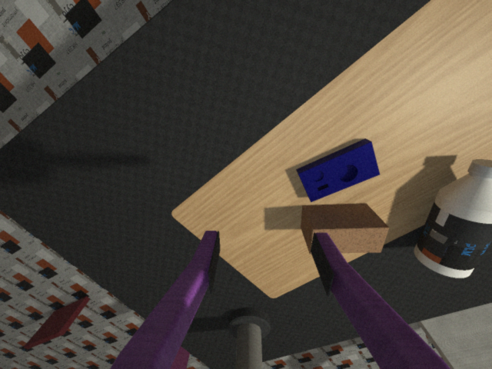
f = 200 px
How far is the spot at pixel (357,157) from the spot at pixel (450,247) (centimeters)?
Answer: 17.4
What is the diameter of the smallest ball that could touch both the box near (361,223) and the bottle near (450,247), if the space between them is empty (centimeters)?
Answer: 8.0
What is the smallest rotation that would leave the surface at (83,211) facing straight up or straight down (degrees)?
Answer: 0
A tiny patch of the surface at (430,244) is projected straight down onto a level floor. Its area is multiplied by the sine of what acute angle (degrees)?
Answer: 11
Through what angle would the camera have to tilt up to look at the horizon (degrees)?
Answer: 63
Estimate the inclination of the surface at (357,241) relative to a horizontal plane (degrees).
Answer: 0
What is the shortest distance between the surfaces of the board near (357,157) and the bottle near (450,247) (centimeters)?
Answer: 8.7
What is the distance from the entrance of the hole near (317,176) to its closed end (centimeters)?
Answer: 0.3
